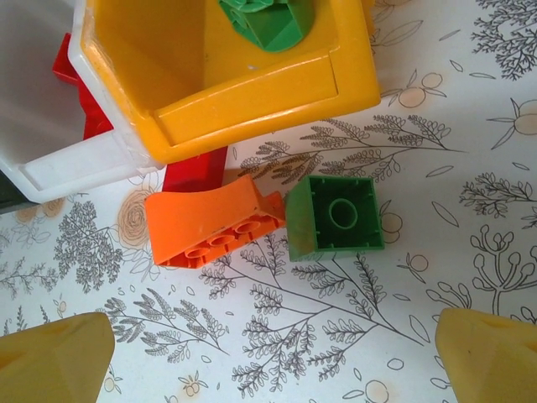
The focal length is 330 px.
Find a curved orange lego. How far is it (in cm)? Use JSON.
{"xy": [214, 220], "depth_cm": 14.9}
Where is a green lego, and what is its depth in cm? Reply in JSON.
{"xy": [336, 216], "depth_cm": 14.0}
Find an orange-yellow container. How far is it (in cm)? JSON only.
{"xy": [252, 101], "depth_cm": 14.7}
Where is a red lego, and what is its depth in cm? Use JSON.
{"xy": [195, 172], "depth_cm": 18.3}
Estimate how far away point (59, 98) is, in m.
0.249
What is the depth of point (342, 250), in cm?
12.7
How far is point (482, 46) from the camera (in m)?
0.143
